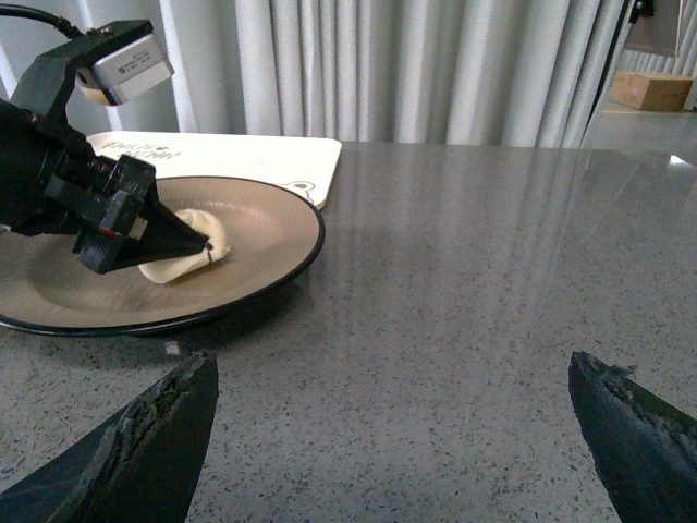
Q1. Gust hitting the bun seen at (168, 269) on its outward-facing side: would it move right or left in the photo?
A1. right

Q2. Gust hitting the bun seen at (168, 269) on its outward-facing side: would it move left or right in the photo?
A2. right

